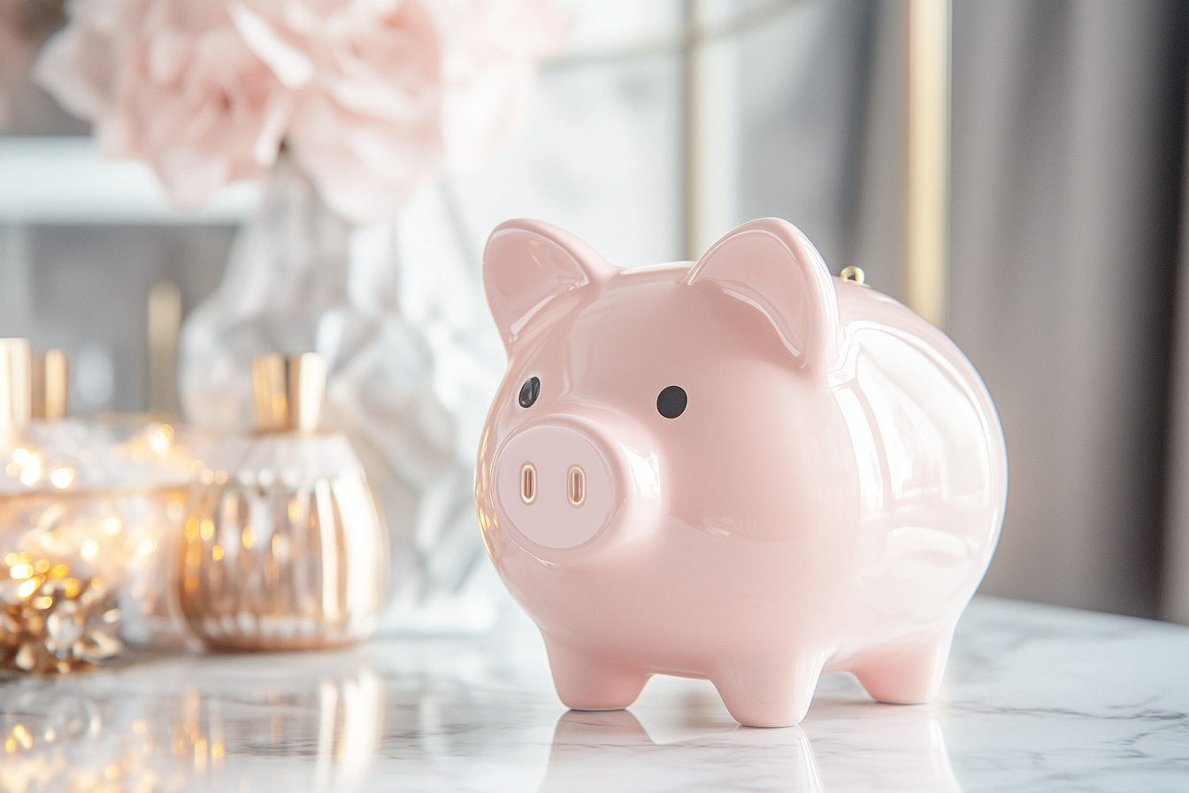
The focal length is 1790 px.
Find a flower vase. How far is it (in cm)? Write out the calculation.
Position in the image: (365, 388)
Endpoints: (255, 217), (487, 627)
Span in the image = sqrt((487 - 255)^2 + (627 - 217)^2) = 471 px
True span ≈ 19.8 cm
Depth = focal length * true span / span in the image = 1790 * 19.8 / 471 = 75.2 cm
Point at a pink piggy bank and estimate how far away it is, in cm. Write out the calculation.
Position in the image: (732, 472)
Endpoints: (508, 362), (971, 589)
Span in the image = sqrt((971 - 508)^2 + (589 - 362)^2) = 516 px
True span ≈ 15.8 cm
Depth = focal length * true span / span in the image = 1790 * 15.8 / 516 = 54.8 cm
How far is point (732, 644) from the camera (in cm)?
54.9
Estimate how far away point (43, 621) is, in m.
0.660
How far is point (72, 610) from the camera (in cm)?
66.4
